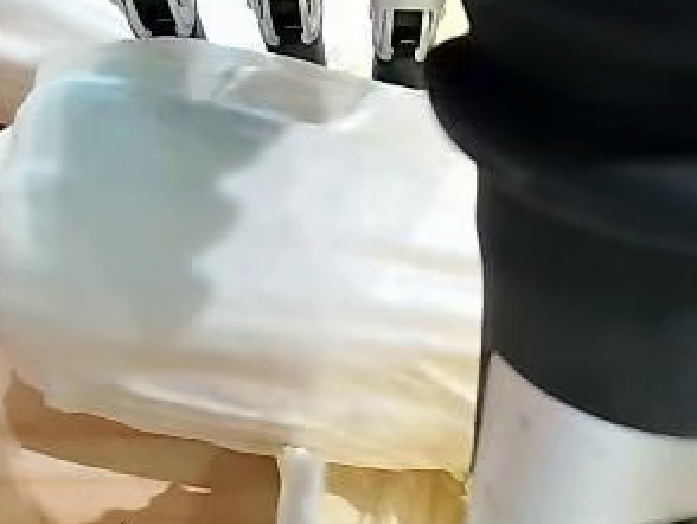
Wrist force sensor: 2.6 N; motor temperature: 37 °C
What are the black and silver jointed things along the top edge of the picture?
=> Robotic fingers
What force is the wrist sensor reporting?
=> 2.6 N
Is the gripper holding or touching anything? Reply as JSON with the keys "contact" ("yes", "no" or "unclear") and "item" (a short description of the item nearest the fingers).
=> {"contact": "unclear", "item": "pale, whitish, smooth-surfaced item"}
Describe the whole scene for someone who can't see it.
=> A large, pale, whitish item with a smooth, slightly shiny surface and a greyish shadow on it fills much of the view. Black and silver robotic fingers reach in from the top, and a big black and light grey robot part takes up the right side. Brown and tan surfaces show along the bottom.
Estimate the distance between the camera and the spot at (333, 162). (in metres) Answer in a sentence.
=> From the lens, the spot at (333, 162) is about 0.134 meters away.
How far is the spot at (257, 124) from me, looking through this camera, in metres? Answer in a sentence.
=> From the lens, the spot at (257, 124) is about 0.135 meters away.
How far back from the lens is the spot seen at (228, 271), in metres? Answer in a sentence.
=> In camera coordinates, the spot seen at (228, 271) has a depth of 0.127 meters.
